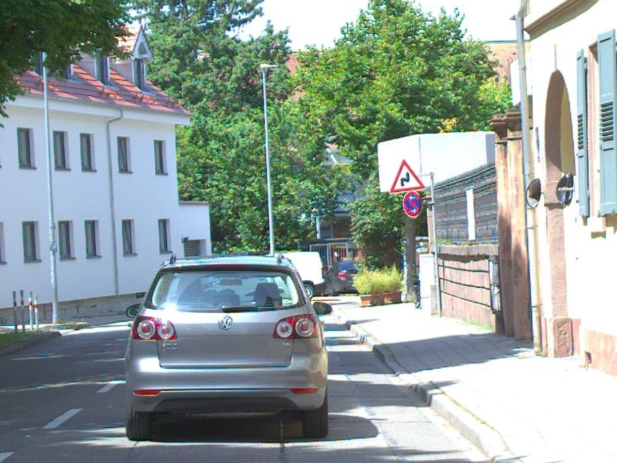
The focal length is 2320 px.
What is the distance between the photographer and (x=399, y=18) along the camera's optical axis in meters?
75.0

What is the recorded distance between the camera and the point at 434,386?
28.9 meters

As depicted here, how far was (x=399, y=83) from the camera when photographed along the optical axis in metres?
72.6

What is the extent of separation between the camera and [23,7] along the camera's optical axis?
155 ft

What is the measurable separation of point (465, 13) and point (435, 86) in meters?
3.18

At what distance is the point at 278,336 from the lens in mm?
18869

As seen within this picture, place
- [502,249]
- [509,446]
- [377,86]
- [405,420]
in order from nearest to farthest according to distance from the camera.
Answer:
[509,446]
[405,420]
[502,249]
[377,86]

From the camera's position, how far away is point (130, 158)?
7881cm

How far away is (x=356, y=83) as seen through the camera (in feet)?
239

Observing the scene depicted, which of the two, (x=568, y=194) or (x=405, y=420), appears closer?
(x=405, y=420)

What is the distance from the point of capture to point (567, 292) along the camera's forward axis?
31016mm

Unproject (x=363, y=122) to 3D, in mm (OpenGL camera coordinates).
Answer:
(1720, 3390, -72284)

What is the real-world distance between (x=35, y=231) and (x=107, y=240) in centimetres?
658

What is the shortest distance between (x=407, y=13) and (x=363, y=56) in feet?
6.92

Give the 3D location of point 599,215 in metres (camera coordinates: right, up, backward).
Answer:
(3.82, 0.21, -30.43)

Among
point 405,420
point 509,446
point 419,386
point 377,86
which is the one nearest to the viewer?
point 509,446

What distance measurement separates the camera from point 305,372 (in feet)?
62.0

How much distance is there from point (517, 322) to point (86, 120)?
37.9 m

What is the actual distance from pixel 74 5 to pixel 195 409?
2942 centimetres

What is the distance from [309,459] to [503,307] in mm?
24086

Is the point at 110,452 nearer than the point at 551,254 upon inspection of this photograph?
Yes

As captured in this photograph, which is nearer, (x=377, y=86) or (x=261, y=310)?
(x=261, y=310)

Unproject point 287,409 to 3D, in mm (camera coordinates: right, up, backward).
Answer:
(-172, -1448, -18879)
